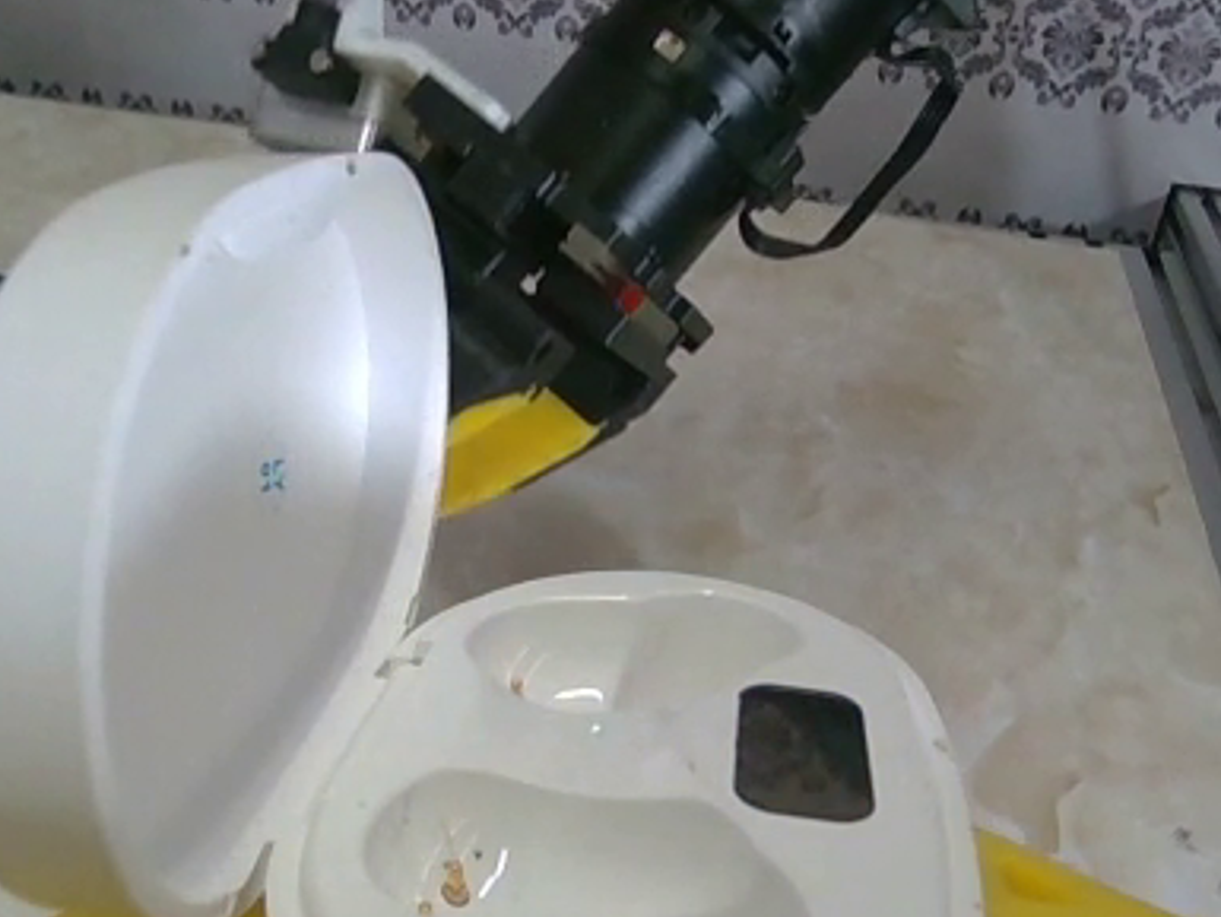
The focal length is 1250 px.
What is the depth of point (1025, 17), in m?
0.64
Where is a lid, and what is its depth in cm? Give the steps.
Location: (163, 534)
Endpoints: (88, 909), (260, 154)
Span in the image = sqrt((260 - 88)**2 + (909 - 154)**2) = 774 px
Physical span ~ 3.9 cm
Depth = focal length * physical span / span in the image = 1250 * 3.9 / 774 = 6.3 cm
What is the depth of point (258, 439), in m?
0.08
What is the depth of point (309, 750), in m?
0.08
